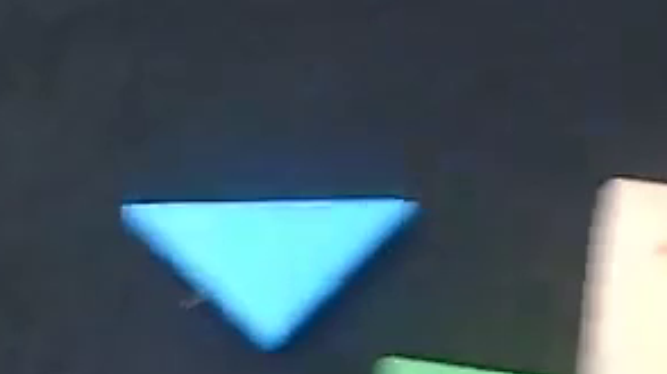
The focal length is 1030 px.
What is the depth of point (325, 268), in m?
0.177
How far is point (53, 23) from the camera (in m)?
0.193
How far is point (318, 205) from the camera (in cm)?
18.0
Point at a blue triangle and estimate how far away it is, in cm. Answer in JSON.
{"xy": [266, 261], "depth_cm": 17.7}
